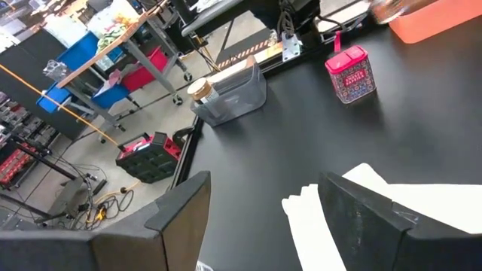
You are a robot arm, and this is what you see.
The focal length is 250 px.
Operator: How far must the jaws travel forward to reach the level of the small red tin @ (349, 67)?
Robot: About 34.1 centimetres
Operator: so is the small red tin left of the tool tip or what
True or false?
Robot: False
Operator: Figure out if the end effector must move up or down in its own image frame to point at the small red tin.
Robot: Up
